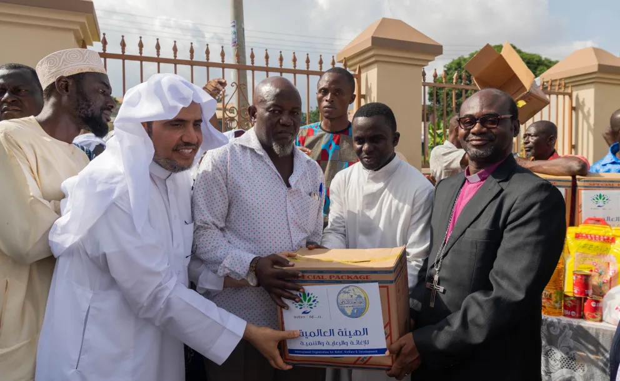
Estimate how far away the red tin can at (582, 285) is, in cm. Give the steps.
Edge pixels: (582, 270), (582, 297)
Physical size ≈ 16.3 cm
Size in the image = 297 - 270 = 27 px
Focal length ≈ 440 px
Distance = focal length × physical size / size in the image = 440 × 16.3 / 27 = 265.6 cm
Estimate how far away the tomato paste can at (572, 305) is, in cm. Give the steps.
Edge pixels: (572, 295), (572, 318)
Physical size ≈ 14.5 cm
Size in the image = 318 - 295 = 23 px
Distance = focal length × physical size / size in the image = 440 × 14.5 / 23 = 277.4 cm
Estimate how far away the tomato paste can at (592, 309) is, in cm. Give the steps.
Edge pixels: (592, 296), (592, 321)
Physical size ≈ 15.4 cm
Size in the image = 321 - 296 = 25 px
Distance = focal length × physical size / size in the image = 440 × 15.4 / 25 = 271.0 cm
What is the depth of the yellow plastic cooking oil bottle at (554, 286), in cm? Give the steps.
Edge pixels: (560, 256), (559, 315)
Physical size ≈ 39.4 cm
Size in the image = √((560 - 559)² + (315 - 256)²) = 59 px
Distance = focal length × physical size / size in the image = 440 × 39.4 / 59 = 293.8 cm
